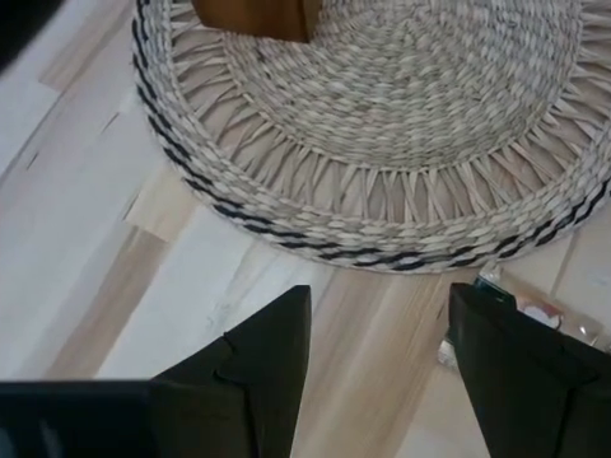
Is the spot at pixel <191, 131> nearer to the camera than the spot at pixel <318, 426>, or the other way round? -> The spot at pixel <318, 426>
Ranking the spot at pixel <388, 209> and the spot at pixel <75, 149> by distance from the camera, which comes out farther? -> The spot at pixel <75, 149>
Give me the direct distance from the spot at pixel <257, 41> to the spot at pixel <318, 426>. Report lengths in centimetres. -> 25.2 centimeters
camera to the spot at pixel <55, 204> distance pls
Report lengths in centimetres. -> 28.3 centimeters
